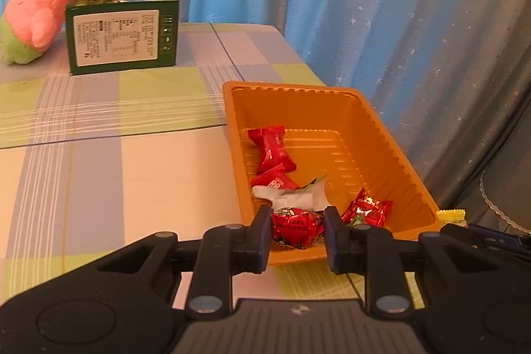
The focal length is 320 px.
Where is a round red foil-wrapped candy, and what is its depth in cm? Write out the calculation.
Location: (297, 228)
Opposite edges: (292, 248), (300, 209)
Size in pixels = √((300 - 292)² + (248 - 209)²) = 40 px
Actual size ≈ 1.8 cm
Depth = focal length × actual size / size in pixels = 320 × 1.8 / 40 = 14.4 cm
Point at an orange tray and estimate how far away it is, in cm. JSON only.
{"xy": [398, 156], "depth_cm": 39.5}
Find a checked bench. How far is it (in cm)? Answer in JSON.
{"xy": [93, 173], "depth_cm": 33.1}
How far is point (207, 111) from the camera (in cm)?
47.2
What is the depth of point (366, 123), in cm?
45.9
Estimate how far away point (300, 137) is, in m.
0.479
